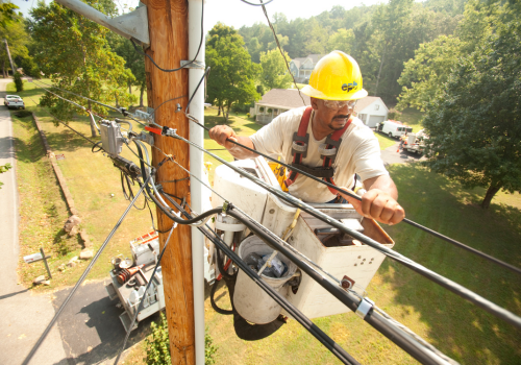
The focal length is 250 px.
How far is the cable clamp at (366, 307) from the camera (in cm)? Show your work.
Edge pixels: (370, 299), (358, 316)
Physical size ~ 8.9 cm
Apparent size = sqrt((370 - 358)**2 + (316 - 299)**2) = 21 px
Depth = focal length * physical size / apparent size = 250 * 8.9 / 21 = 106.0 cm
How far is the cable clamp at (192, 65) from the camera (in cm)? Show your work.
Edge pixels: (180, 64), (205, 65)
Physical size ~ 20.4 cm
Apparent size = sqrt((205 - 180)**2 + (65 - 64)**2) = 25 px
Depth = focal length * physical size / apparent size = 250 * 20.4 / 25 = 204.0 cm
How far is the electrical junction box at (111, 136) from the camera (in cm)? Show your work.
Edge pixels: (109, 120), (114, 156)
Physical size ~ 35.1 cm
Apparent size = sqrt((114 - 109)**2 + (156 - 120)**2) = 36 px
Depth = focal length * physical size / apparent size = 250 * 35.1 / 36 = 243.8 cm
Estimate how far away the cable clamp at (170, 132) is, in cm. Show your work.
Edge pixels: (162, 130), (177, 134)
Physical size ~ 12.7 cm
Apparent size = sqrt((177 - 162)**2 + (134 - 130)**2) = 16 px
Depth = focal length * physical size / apparent size = 250 * 12.7 / 16 = 198.4 cm
